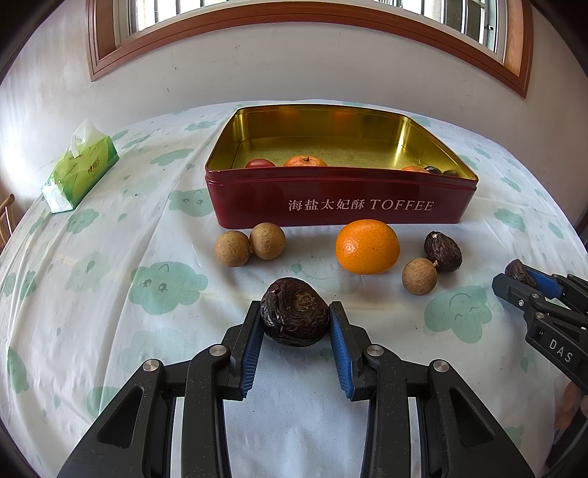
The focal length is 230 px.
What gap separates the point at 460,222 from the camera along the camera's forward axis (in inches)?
7.27

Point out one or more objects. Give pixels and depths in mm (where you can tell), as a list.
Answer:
- loose wrinkled fruit [443, 251]: 133 mm
- bench [110, 331]: 111 mm
- red toffee tin [341, 198]: 158 mm
- window [292, 17]

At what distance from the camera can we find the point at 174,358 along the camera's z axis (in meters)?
0.107

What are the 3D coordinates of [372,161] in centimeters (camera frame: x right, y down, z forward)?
(9.3, -10.7, 25.1)

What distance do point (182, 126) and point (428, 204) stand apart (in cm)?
43.6

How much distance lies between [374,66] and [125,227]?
65.8cm

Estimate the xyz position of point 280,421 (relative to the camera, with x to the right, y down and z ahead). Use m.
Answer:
(-0.008, 0.086, 0.089)

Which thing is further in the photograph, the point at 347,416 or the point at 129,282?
the point at 129,282

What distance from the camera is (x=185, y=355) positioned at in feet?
0.357

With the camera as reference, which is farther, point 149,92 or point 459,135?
point 149,92

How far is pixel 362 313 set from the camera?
12.9 centimetres

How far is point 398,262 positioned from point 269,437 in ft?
0.461

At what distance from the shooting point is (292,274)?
5.76 inches

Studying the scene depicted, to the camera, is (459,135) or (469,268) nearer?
(469,268)

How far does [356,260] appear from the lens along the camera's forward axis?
0.132m

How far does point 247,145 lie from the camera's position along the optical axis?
273mm

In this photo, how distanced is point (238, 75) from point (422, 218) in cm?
60.2

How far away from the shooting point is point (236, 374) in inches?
2.68
